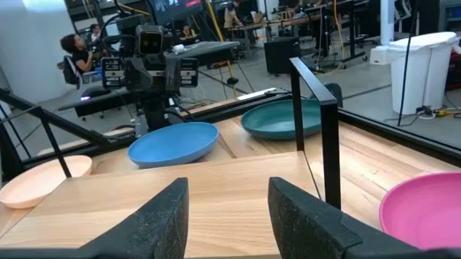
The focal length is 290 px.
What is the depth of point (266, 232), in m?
0.284
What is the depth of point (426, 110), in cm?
221.6
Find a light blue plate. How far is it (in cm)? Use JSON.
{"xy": [180, 142], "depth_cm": 63.2}
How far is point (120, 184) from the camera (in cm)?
44.7
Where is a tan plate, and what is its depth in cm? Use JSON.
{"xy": [25, 191], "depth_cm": 59.2}
